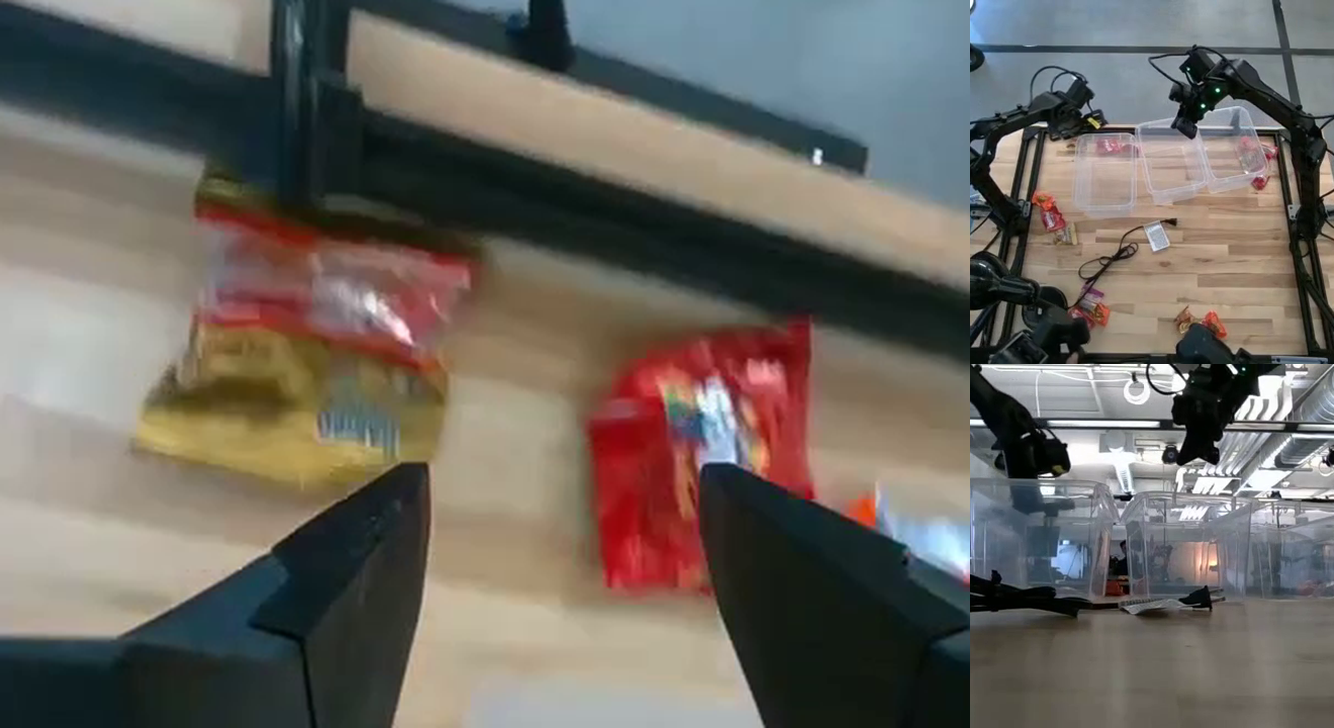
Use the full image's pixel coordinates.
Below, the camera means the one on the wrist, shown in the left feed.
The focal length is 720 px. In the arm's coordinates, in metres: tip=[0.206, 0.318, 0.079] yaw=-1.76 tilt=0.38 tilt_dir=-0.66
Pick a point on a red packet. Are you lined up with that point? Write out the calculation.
Red packet: at (704, 448)
Going straight down, the gripper lands at: (492, 441)
Gap right in the image ≈ 0.057 m
Gap up in the image ≈ -0.002 m
Image right, in the arm's axes = (cos(yaw), sin(yaw)) = (cos(-1.76), sin(-1.76)) = (-0.188, -0.982)
Image up, in the arm's axes = (-sin(yaw), cos(yaw)) = (0.982, -0.188)
Move = gap right * image right + gap up * image up = 0.057 * (-0.188, -0.982) + (-0.002) * (0.982, -0.188) = (-0.013, -0.056) m
Target = tip + move = (0.206, 0.318) + (-0.013, -0.056) = (0.193, 0.262) m
Length of the move = sqrt((-0.013)^2 + (-0.056)^2) = 0.057 m
Lined up (within 0.02 m)? 0.057 >= 0.02, so no
